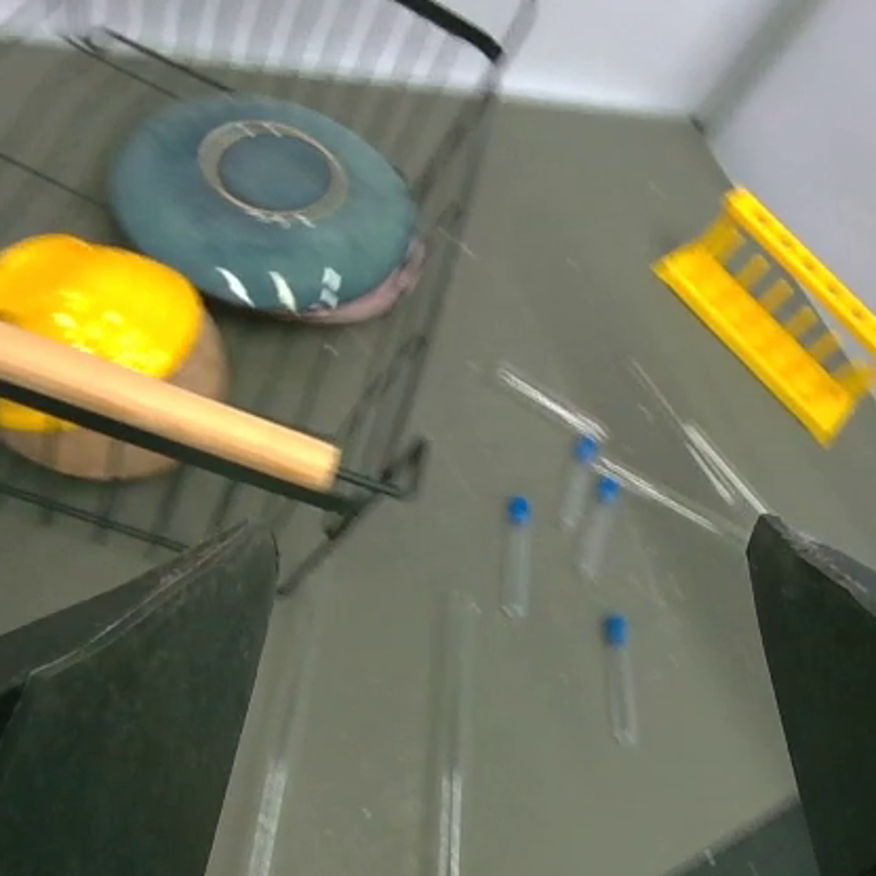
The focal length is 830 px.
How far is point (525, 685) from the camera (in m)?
0.52
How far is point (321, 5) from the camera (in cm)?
72.4
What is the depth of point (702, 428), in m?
0.73
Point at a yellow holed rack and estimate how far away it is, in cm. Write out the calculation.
Pixel: (794, 352)
Endpoints: (706, 232), (862, 395)
Span in pixels = √((862 − 706)² + (395 − 232)²) = 226 px
Physical span ≈ 22.6 cm
Depth = focal length × physical span ÷ span in pixels = 830 × 22.6 ÷ 226 = 83.0 cm
